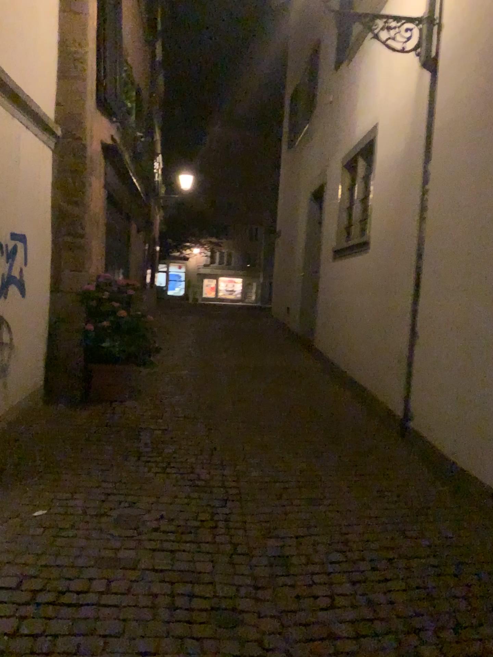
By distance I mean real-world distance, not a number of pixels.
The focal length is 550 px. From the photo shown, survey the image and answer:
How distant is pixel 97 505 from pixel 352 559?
1.56 m

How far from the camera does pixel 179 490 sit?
3.73m

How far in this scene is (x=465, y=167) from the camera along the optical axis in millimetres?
4027

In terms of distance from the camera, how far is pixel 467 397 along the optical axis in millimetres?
3818

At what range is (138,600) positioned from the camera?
2525mm

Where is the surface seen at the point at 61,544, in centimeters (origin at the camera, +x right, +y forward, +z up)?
(-98, 292, -119)

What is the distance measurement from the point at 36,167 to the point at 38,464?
244cm

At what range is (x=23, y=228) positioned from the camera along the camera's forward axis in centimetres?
469

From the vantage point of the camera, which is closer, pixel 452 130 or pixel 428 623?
pixel 428 623

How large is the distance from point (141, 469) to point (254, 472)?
2.76 ft

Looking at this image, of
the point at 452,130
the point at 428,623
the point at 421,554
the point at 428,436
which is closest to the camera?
the point at 428,623

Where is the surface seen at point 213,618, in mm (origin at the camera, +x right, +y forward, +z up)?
(-145, 2453, -1333)

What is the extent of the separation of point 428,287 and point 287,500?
6.55 ft

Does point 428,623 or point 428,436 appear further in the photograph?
point 428,436

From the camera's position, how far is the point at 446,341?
4.14m

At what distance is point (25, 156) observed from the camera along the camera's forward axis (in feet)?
14.8

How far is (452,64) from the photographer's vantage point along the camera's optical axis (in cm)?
404

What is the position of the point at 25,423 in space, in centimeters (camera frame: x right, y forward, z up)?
(-189, 470, -88)

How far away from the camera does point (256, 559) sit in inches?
116

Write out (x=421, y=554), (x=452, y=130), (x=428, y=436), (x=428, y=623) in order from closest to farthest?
1. (x=428, y=623)
2. (x=421, y=554)
3. (x=452, y=130)
4. (x=428, y=436)

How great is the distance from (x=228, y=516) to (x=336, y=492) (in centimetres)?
83

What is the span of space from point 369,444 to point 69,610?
9.91ft
